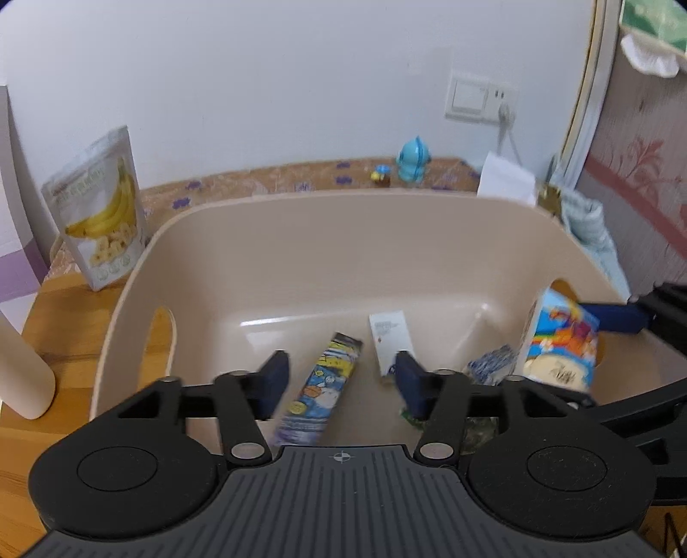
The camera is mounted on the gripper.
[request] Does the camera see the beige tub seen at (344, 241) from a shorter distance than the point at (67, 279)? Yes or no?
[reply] Yes.
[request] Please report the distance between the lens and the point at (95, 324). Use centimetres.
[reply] 26.2 cm.
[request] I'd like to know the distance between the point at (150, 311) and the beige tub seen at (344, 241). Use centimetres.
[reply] 14.5 cm.
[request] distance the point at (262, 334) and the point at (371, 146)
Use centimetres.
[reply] 41.1 cm.
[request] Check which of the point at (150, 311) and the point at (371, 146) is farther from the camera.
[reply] The point at (371, 146).
